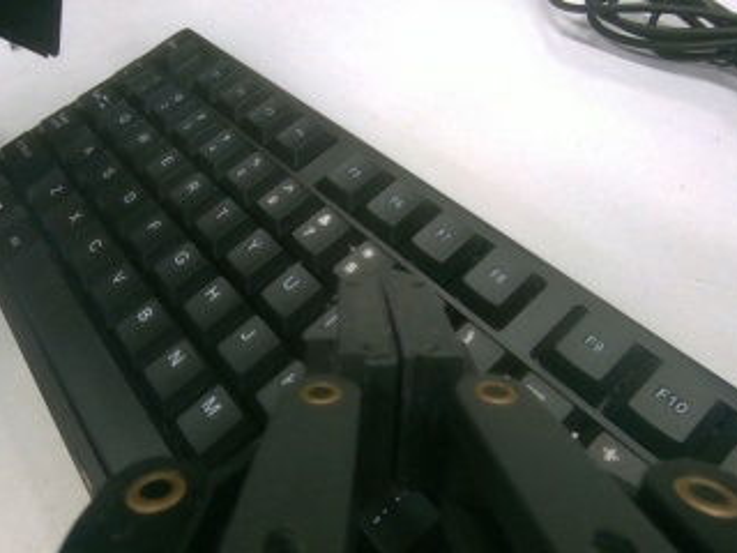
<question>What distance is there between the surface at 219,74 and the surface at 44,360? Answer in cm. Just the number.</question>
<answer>12.7</answer>
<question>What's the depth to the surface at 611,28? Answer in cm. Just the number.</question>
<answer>21.4</answer>
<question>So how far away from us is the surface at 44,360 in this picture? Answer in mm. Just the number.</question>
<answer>145</answer>
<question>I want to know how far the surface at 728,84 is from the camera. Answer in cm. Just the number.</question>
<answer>19.3</answer>
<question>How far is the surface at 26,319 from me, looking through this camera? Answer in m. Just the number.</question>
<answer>0.154</answer>
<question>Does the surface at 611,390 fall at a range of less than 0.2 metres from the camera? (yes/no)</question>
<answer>yes</answer>
